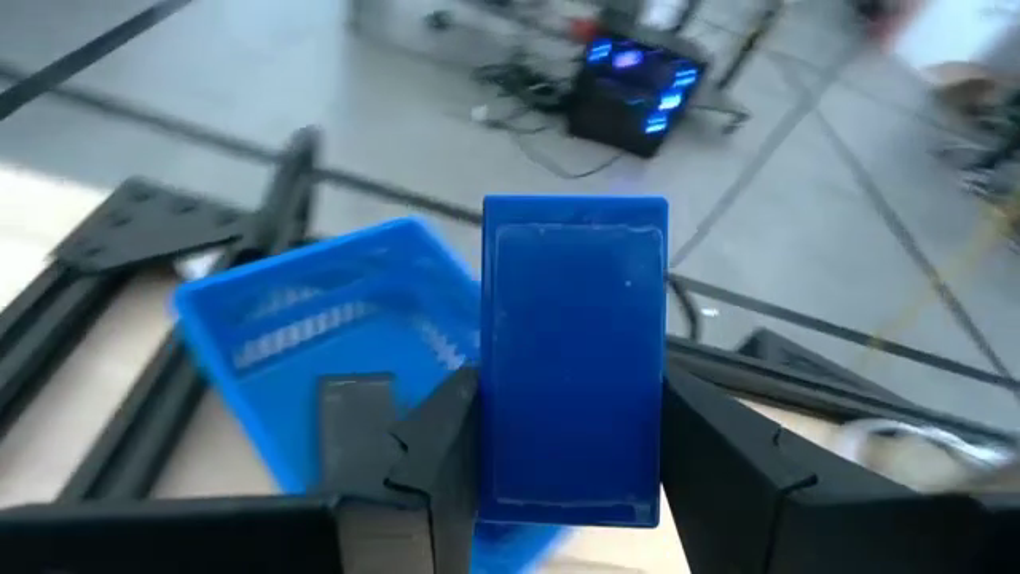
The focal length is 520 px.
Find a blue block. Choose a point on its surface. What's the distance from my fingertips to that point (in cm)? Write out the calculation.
Where the fingertips would meet: at (561, 382), depth ~ 11.0 cm
Blue block: at (574, 359), depth ~ 9.3 cm
Ahead = object depth - fingertip depth = 9.3 - 11.0 = -1.7 cm
Right of the fingertips ~ 0.1 cm
Down from the fingertips ~ -0.7 cm
Total distance = sqrt(ahead**2 + right**2 + down**2) = sqrt((-1.7)**2 + 0.1**2 + (-0.7)**2) = 1.8 cm
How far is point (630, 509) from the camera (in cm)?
9.2
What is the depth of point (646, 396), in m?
0.092
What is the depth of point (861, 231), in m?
2.525
